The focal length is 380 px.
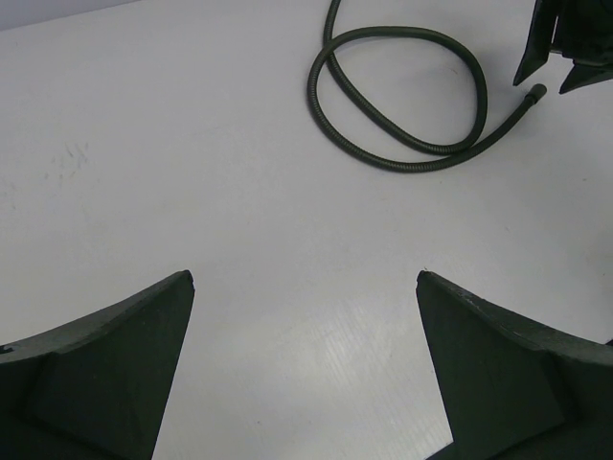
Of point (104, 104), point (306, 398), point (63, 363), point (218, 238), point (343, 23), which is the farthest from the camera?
point (343, 23)

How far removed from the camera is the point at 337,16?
57.6 cm

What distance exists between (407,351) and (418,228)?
5.79 inches

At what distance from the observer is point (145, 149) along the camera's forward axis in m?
0.462

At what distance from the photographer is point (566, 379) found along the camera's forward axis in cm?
6.4

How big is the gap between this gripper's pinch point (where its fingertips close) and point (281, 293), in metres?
0.272

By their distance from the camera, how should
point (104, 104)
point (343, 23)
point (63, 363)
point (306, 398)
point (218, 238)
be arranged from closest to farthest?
1. point (63, 363)
2. point (306, 398)
3. point (218, 238)
4. point (104, 104)
5. point (343, 23)

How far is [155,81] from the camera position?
1.639ft

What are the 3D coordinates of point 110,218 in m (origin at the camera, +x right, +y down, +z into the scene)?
(-0.226, -0.021, 0.426)

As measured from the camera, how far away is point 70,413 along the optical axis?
75mm

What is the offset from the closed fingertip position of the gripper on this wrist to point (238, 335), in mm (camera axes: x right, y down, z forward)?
(-73, 88, 246)

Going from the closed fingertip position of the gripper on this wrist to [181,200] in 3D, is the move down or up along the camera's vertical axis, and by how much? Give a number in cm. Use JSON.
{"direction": "up", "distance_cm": 5.9}

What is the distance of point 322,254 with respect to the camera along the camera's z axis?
43.7 cm

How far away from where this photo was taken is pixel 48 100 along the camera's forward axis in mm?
473

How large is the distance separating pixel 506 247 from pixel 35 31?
0.687 meters

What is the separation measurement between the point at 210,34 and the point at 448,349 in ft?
1.845

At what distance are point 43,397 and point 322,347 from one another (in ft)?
1.146

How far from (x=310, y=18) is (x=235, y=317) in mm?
457

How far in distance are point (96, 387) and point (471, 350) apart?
0.094m

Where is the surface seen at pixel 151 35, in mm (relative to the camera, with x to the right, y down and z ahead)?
(-223, -283, 527)

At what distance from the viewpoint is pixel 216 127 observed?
483mm

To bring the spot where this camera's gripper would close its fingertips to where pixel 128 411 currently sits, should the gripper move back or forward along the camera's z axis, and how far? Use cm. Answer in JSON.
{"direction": "back", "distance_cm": 5.1}

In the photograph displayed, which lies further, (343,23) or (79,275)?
(343,23)

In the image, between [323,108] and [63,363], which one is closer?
[63,363]

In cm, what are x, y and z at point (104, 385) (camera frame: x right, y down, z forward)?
(-4.8, 3.5, 8.8)

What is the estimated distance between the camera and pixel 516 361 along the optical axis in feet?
0.261

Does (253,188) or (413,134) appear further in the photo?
(413,134)
